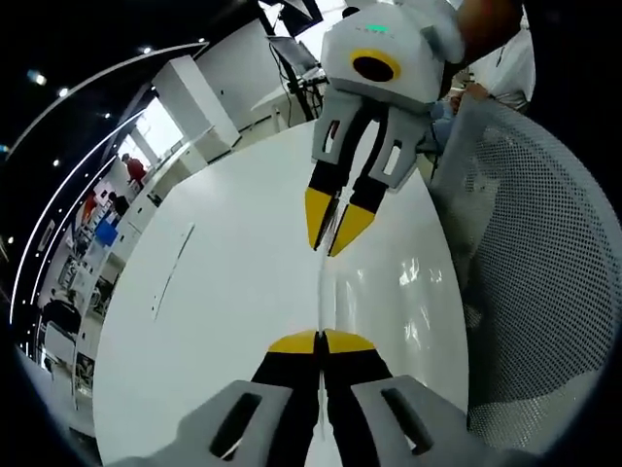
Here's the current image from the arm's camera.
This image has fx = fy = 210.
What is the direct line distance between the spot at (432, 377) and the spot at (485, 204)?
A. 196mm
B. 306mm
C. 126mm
A.
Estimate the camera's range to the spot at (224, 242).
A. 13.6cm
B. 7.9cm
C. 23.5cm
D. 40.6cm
D.
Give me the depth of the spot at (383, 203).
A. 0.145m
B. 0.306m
B.
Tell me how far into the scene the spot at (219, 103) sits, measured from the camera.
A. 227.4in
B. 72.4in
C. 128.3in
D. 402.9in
C.
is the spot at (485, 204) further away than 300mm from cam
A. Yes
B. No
B.
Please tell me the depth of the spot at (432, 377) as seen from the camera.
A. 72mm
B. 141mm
B.
